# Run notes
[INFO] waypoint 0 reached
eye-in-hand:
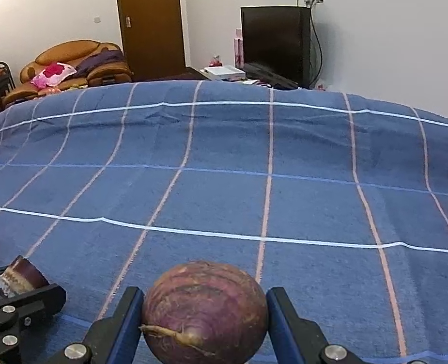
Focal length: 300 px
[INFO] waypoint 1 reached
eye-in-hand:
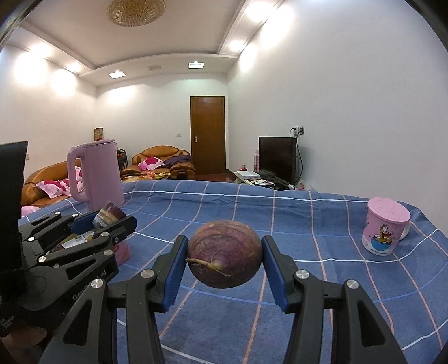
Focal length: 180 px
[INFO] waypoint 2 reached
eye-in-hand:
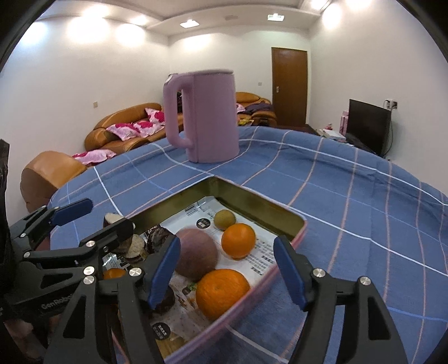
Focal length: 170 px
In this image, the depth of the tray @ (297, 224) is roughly 17.4 cm.
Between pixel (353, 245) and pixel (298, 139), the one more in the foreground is pixel (353, 245).
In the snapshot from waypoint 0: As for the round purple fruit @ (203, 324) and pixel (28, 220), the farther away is pixel (28, 220).
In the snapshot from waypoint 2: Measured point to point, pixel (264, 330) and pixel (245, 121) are 256.3 cm apart.
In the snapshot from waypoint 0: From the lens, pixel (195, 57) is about 396.6 cm away.
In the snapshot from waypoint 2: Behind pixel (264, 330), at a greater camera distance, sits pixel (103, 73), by 164.6 cm.
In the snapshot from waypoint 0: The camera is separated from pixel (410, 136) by 28.3 cm.
